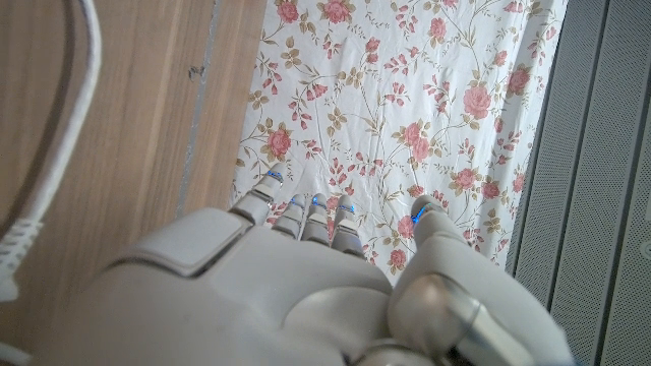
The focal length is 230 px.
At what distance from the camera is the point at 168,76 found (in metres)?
0.203

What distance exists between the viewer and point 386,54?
0.595 m

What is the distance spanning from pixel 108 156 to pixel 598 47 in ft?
6.429

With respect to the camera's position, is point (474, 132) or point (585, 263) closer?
point (474, 132)

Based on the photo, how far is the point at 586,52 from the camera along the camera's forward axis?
1.212m

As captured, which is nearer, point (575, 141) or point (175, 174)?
point (175, 174)

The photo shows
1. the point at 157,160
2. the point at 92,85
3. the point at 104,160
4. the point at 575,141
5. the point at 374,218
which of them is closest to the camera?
the point at 92,85

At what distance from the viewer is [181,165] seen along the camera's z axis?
0.261 m

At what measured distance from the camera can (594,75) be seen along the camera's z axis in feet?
3.817

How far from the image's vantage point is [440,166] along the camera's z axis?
65.2 centimetres

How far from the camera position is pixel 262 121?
55.3 centimetres

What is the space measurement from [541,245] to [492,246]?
2.821ft

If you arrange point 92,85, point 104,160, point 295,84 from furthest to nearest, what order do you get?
point 295,84
point 104,160
point 92,85

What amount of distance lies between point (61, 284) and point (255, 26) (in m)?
0.503

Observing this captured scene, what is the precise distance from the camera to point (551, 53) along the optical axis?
680mm

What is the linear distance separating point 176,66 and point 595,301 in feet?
5.463

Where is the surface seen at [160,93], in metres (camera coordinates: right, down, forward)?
(-0.146, -0.078, 0.195)

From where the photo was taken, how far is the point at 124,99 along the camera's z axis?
15.6cm

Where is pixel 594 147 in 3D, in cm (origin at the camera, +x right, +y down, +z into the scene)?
(130.1, -19.5, 111.1)

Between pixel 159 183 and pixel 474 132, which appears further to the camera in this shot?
pixel 474 132

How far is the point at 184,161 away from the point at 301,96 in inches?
14.45

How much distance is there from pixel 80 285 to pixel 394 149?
1.995 ft

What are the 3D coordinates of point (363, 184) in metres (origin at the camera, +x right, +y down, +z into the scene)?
(0.093, -0.016, 0.619)
